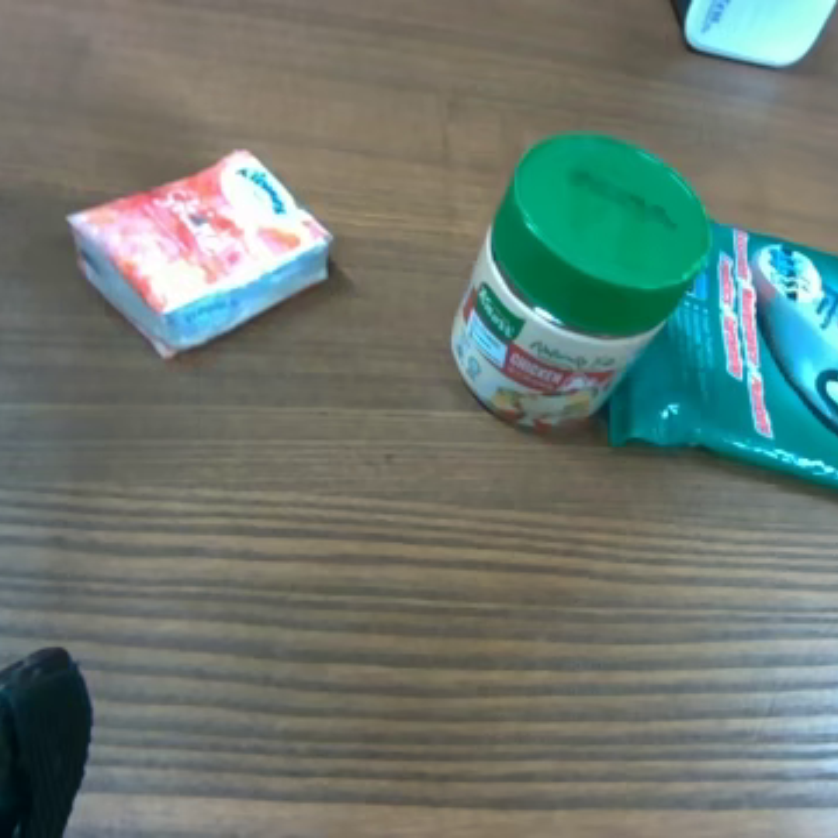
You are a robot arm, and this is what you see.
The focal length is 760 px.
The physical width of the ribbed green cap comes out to 6.2 centimeters.
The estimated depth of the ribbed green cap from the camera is 22.6 centimeters.
